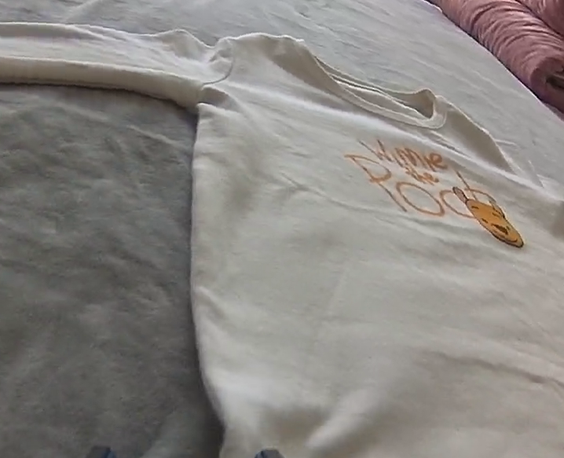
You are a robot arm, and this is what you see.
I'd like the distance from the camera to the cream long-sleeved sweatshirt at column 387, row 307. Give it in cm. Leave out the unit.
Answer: 26.4
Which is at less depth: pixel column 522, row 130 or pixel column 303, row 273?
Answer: pixel column 303, row 273
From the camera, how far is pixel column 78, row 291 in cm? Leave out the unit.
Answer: 20.2
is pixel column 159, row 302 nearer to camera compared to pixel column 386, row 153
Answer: Yes
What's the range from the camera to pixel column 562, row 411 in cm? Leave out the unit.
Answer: 25.8
